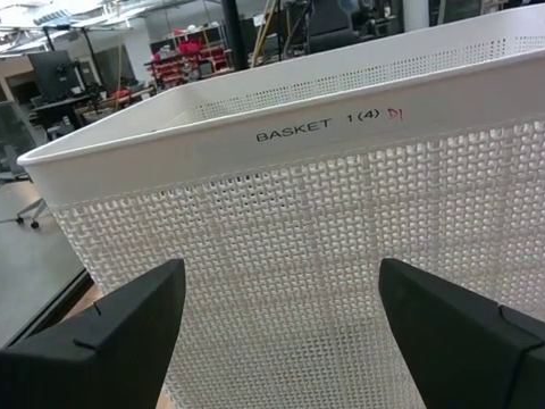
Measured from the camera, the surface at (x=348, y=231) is 163 mm away.
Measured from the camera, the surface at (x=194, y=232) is 165 mm away.
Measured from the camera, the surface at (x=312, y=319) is 184 mm away.
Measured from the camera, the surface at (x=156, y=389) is 81 mm away.
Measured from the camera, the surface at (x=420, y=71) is 402 mm away.
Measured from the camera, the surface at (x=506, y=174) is 151 mm away.
